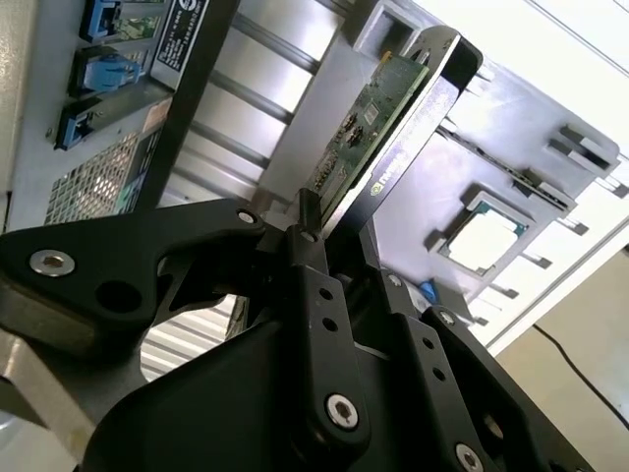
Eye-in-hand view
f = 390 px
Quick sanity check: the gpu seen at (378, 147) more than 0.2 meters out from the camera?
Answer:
No.
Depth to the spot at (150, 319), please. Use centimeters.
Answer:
6.6 centimeters.
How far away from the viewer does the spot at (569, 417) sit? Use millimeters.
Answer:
1799 millimeters.
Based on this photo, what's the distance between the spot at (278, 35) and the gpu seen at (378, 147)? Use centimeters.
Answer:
17.4 centimeters.
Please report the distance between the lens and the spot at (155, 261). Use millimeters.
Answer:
78 millimeters.
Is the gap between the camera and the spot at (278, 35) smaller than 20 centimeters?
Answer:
No.
